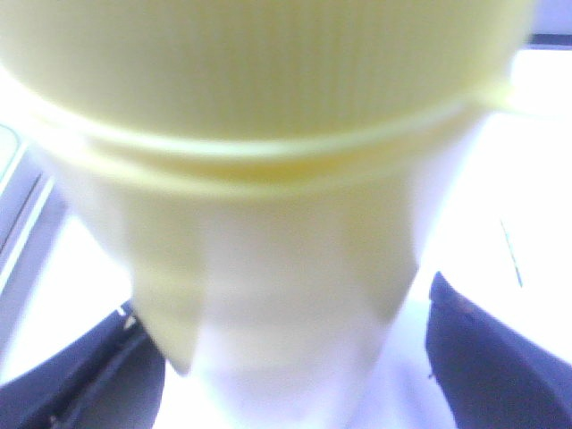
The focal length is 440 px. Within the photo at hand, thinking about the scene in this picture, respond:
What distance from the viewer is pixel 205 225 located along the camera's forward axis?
10.6cm

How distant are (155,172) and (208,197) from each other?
0.106ft

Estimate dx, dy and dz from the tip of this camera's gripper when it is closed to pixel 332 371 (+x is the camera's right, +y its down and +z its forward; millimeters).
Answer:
(11, 15, 8)

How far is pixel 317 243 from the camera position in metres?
0.126

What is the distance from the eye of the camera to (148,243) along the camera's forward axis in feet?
0.363

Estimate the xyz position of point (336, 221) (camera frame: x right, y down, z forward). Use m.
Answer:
(0.018, 0.006, 0.149)

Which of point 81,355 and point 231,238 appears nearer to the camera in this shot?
point 81,355

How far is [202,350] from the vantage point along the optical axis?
0.347 ft

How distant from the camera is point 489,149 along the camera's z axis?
0.250 meters

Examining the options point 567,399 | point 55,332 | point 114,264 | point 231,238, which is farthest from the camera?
point 114,264

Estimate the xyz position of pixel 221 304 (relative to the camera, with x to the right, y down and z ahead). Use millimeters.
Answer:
(-14, 23, 100)

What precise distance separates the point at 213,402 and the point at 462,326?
70 millimetres

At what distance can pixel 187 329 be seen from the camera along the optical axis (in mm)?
104

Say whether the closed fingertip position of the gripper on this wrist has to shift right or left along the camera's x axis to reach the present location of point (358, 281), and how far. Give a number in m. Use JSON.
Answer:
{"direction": "right", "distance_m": 0.022}

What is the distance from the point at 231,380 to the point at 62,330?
103 mm

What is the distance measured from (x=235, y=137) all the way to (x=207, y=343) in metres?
0.077

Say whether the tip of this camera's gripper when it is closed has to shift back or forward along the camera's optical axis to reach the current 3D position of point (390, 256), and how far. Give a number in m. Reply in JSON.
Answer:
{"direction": "forward", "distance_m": 0.050}

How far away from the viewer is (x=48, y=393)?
0.232 ft

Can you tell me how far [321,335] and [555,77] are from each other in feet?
0.905

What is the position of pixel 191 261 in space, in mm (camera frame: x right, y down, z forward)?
(-21, 13, 102)

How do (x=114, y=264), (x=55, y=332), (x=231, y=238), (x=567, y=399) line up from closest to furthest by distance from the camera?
(x=567, y=399), (x=231, y=238), (x=55, y=332), (x=114, y=264)

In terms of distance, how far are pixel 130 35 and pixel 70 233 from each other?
118mm

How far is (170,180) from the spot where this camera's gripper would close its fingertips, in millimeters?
56

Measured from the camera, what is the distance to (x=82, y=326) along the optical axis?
18.0cm

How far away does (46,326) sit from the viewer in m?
0.180

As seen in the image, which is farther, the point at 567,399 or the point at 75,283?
the point at 75,283

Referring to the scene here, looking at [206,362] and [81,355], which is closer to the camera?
[81,355]
